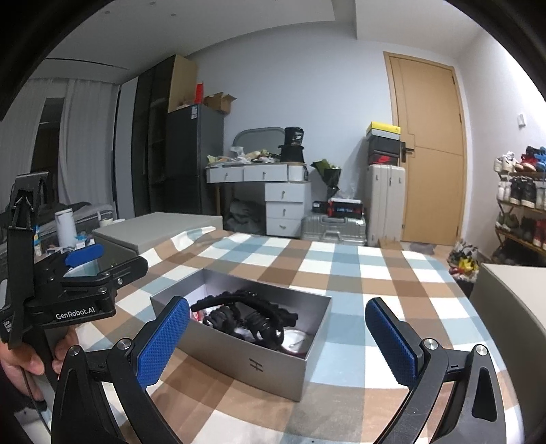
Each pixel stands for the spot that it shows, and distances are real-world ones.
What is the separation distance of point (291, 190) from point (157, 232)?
1.338m

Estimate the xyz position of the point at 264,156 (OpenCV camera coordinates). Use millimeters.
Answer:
(-128, -741, 1841)

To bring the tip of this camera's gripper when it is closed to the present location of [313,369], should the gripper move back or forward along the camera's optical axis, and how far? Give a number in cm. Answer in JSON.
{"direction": "forward", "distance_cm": 4.5}

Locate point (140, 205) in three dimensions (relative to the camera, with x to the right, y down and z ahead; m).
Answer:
(-1.856, -0.435, 2.375)

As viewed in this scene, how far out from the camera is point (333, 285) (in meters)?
0.365

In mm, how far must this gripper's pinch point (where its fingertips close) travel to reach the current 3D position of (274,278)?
271

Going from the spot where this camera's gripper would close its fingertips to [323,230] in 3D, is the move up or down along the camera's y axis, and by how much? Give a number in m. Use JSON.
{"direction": "up", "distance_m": 0.084}

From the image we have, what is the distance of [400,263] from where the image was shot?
440 mm

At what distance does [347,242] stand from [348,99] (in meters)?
1.500

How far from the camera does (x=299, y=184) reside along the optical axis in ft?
5.594

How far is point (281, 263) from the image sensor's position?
1.511 feet

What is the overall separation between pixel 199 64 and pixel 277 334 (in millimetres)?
3272

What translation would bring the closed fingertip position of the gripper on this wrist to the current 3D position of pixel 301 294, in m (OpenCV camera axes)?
(0.024, 0.028, 0.101)

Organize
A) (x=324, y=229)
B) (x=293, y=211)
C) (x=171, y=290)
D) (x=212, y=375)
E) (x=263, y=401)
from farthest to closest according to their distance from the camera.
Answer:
1. (x=293, y=211)
2. (x=324, y=229)
3. (x=171, y=290)
4. (x=212, y=375)
5. (x=263, y=401)

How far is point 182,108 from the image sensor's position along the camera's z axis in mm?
1756

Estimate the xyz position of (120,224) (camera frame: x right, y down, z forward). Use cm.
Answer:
(-62.2, -5.1, 66.1)

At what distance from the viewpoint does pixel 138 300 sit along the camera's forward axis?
29.3cm

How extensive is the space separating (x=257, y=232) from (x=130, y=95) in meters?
2.801

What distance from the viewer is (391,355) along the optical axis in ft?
0.231

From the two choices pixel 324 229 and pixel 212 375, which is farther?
pixel 324 229

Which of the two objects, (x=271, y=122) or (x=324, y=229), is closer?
(x=324, y=229)

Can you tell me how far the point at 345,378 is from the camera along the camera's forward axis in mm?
172

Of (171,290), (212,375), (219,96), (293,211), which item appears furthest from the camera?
(219,96)

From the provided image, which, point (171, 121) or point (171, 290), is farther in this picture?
point (171, 121)

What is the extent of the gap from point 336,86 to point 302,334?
7.640ft

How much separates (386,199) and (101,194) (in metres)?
3.678

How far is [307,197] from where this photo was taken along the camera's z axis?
72.29 inches
